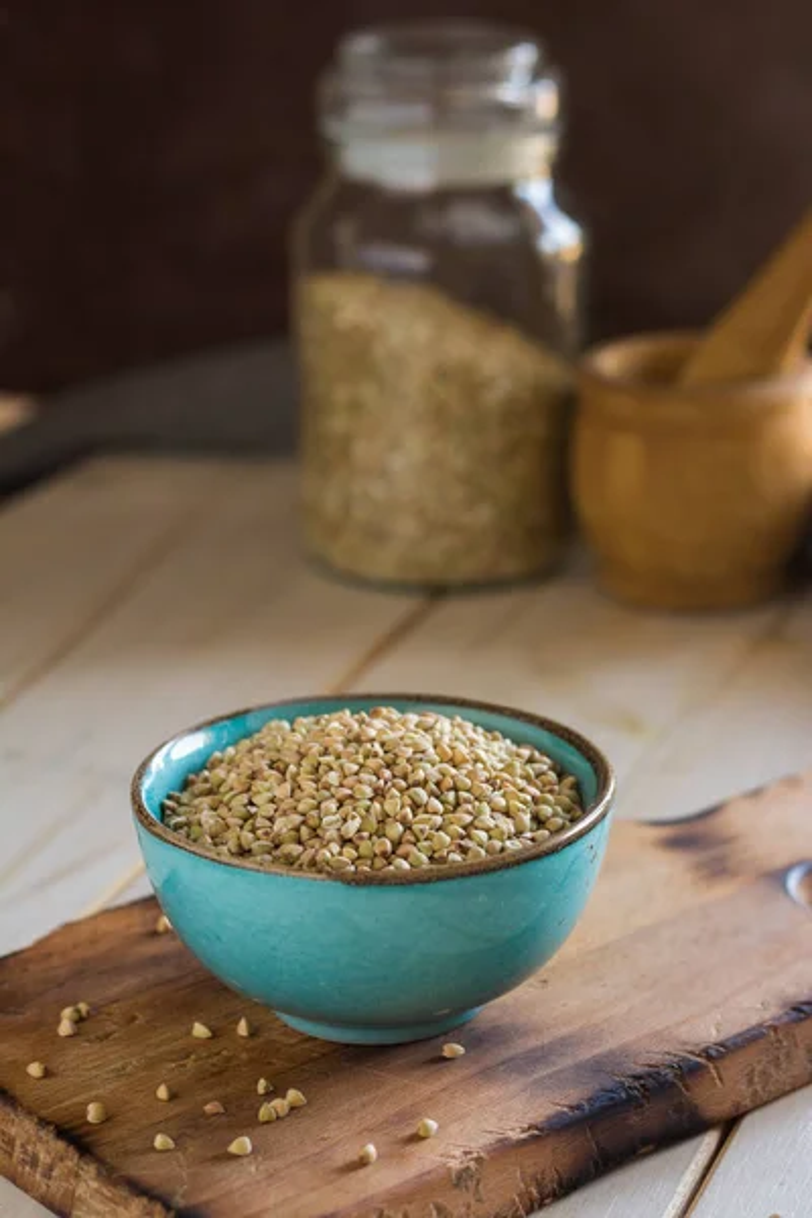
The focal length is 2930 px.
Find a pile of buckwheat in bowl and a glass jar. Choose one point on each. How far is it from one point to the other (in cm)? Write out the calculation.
Pile of buckwheat in bowl: at (374, 792), depth ≈ 70.8 cm
Glass jar: at (437, 311), depth ≈ 109.9 cm
Gap in the image plane ≈ 15.7 cm
Depth gap = 109.9 - 70.8 = 39.1 cm
Total distance = √(gap in the image plane² + depth gap²) = √(15.7² + 39.1²) = 42.1 cm
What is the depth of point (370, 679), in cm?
101.5
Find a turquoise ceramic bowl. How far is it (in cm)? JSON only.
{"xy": [376, 918], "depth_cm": 67.5}
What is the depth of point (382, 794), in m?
0.707
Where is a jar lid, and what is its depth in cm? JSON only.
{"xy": [439, 82], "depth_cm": 108.5}
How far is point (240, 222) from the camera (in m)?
1.503
